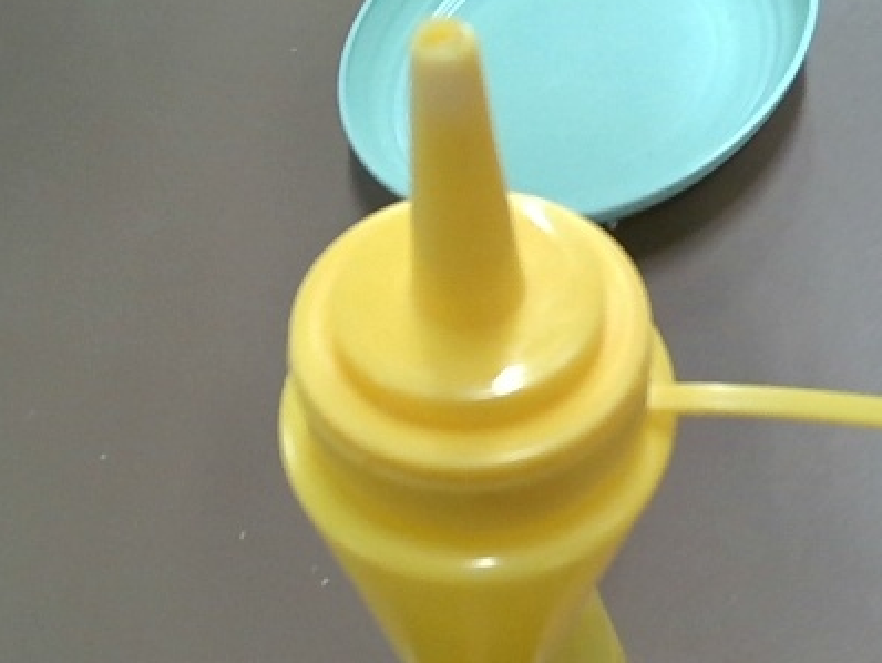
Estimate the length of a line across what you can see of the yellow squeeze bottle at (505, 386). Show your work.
Actual size ~ 5.1 cm
Opposite edges: (307, 507), (646, 301)
Size in pixels = sqrt((646 - 307)**2 + (507 - 301)**2) = 397 px
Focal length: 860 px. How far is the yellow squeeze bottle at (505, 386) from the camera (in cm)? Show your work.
Depth = focal length * actual size / size in pixels = 860 * 5.1 / 397 = 11.0 cm
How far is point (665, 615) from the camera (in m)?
0.26
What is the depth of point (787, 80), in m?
0.31
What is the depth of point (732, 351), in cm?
29.3
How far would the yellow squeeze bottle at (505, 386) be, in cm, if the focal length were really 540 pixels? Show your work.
Depth = focal length * actual size / size in pixels = 540 * 5.1 / 397 = 6.9 cm
